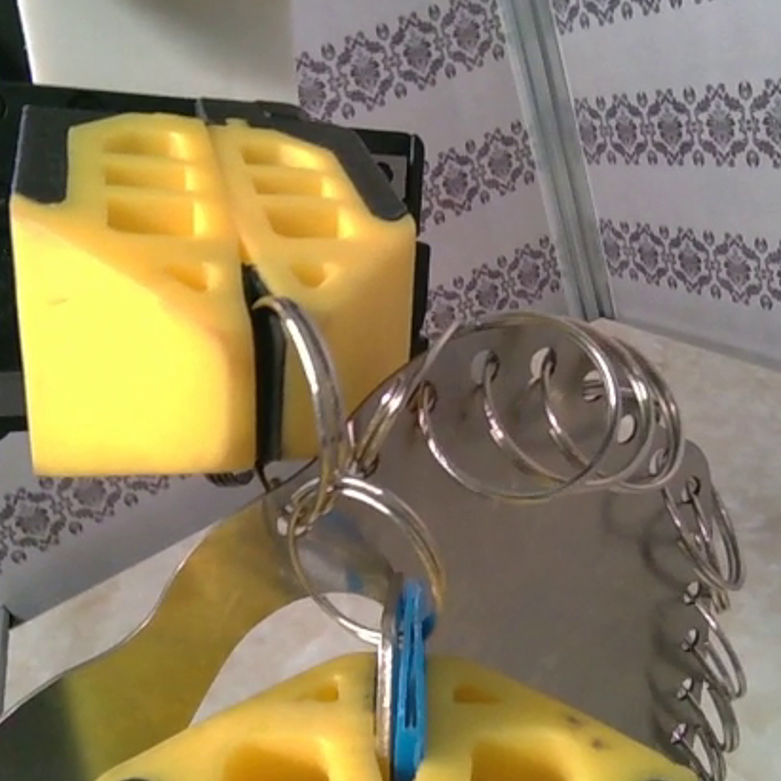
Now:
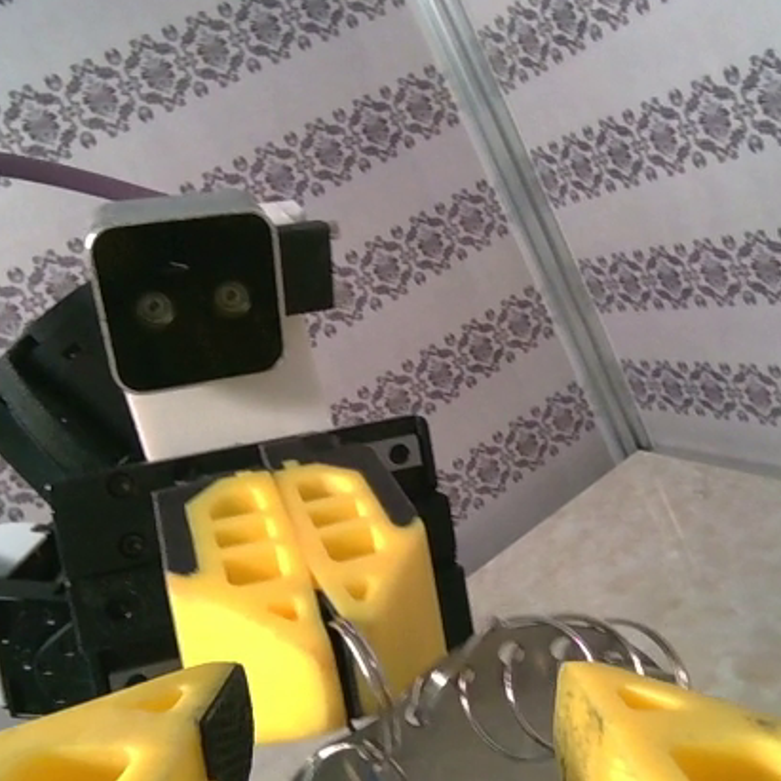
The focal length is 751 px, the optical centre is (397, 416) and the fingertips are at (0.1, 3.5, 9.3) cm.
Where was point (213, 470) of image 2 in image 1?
[123, 107]
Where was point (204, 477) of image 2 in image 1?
[107, 110]
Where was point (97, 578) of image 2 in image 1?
out of view
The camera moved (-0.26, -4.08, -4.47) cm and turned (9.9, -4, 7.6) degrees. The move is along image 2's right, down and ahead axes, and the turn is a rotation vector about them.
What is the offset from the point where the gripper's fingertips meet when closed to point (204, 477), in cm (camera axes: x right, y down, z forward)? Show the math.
In image 1: (107, 110)
Lens distortion: small
Corrected for the turn = (107, 110) rotated by (-9.9, 4, -7.6) degrees = (151, 292)
Shift in y = 292 - 477 = -185 px
Pixels from centre = 292 - 416 = -124 px
Depth = (focal length * move down - pixels from centre * move ahead) / shift = (751 * (-4.08) - (-124) * (-4.47)) / (-185) = (-3064.08 - 554.28) / (-185) = -3618.36 / (-185) = 19.6 cm
Right of the camera = (x - centre x) * depth / focal length = (204 - 397) * 19.6 / 751 = -5.0 cm
Down from the camera = (y - centre y) * depth / focal length = (477 - 416) * 19.6 / 751 = 1.6 cm
From the fingertips = (right, down, depth) - fingertips = (-5.0, 1.6, 19.6) - (0.1, 3.5, 9.3) = (-5.1, -1.9, 10.3) cm
Would closing now pinch that exact spot? no
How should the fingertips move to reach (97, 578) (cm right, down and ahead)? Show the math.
In image 1: out of view, so can't triangulate
Depth ~ 18.1 cm
Right of the camera = (x - centre x) * depth / focal length = (97 - 397) * 18.1 / 751 = -7.2 cm
Down from the camera = (y - centre y) * depth / focal length = (578 - 416) * 18.1 / 751 = 3.9 cm
From the fingertips = (right, down, depth) - fingertips = (-7.2, 3.9, 18.1) - (0.1, 3.5, 9.3) = (-7.3, 0.4, 8.8) cm
Would closing now pinch that exact spot? no
